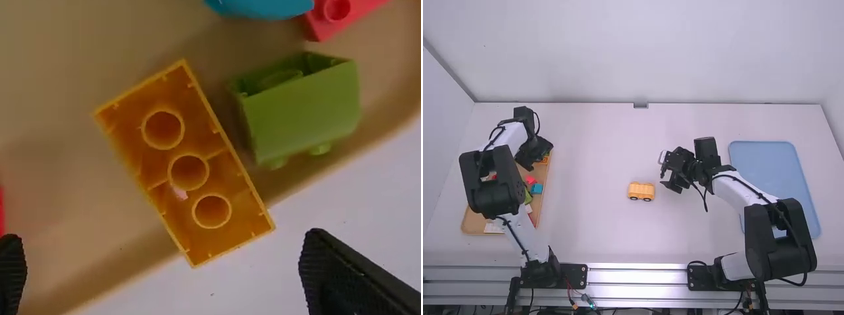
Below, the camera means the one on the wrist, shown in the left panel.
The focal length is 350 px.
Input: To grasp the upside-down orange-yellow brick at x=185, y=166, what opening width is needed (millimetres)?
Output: 32 millimetres
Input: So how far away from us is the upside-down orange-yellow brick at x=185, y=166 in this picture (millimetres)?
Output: 116 millimetres
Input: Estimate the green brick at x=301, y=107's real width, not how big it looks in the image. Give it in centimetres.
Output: 3.3 centimetres
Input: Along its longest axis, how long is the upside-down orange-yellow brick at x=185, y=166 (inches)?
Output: 2.5 inches
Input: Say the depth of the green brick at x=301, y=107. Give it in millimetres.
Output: 100 millimetres
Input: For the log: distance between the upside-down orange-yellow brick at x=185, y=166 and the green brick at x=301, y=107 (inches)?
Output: 1.6 inches
